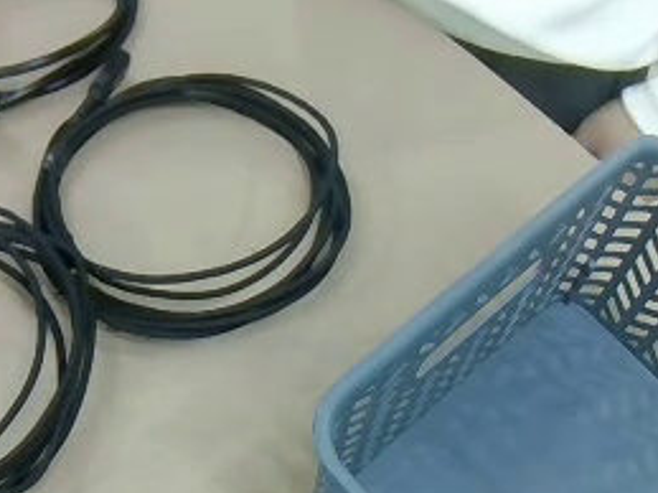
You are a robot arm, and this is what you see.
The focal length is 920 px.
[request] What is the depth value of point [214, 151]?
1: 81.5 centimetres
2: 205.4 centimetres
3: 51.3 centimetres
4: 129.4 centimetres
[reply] 3
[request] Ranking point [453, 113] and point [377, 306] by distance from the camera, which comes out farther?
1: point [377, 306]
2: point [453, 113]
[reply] 2
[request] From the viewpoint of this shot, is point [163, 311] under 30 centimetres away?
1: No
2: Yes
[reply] 1
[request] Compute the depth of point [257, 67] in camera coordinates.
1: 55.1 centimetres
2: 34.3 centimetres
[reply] 1
